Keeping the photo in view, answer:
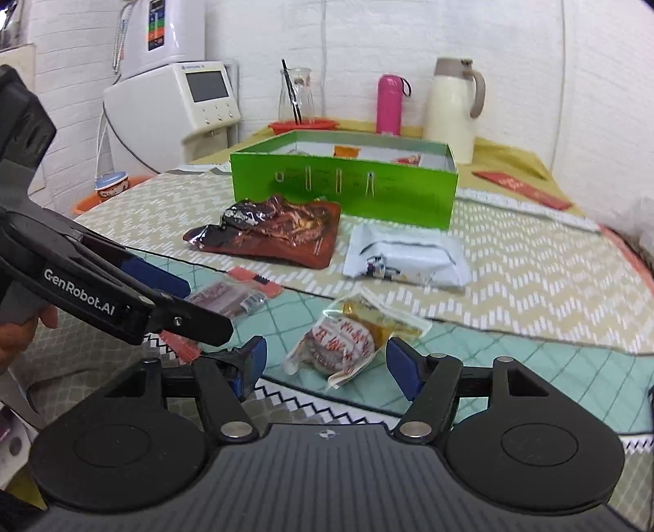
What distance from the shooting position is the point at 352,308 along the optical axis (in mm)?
166

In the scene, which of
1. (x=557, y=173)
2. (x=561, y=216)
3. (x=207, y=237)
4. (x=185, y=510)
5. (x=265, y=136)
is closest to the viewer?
(x=185, y=510)

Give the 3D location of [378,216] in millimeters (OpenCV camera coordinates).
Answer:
(58, -57, 343)

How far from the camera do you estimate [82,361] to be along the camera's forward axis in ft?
0.517

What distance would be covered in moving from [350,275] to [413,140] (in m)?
0.340

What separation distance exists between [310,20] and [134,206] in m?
0.700

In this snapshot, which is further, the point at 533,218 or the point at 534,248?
the point at 533,218

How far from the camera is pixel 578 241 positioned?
31.9 cm

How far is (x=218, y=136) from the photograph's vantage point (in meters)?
0.857

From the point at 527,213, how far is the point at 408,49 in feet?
1.804

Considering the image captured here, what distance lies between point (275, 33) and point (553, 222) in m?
0.869

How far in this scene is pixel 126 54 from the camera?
64.1 cm

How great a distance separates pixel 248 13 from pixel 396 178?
0.849 meters

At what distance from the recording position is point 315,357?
0.156 meters

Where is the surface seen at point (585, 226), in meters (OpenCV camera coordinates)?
(0.421, -0.065, 0.363)

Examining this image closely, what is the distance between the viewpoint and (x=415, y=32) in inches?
23.62

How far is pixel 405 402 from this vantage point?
15.2 cm

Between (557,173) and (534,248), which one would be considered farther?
(557,173)

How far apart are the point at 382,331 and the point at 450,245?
5.06 inches

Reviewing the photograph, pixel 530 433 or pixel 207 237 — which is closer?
pixel 530 433

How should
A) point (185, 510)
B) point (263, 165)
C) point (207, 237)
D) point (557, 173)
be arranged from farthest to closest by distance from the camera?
point (557, 173), point (263, 165), point (207, 237), point (185, 510)

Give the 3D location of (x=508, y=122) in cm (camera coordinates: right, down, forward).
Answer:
(47.6, -37.8, 63.8)

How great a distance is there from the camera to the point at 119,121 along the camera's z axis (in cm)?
75.8
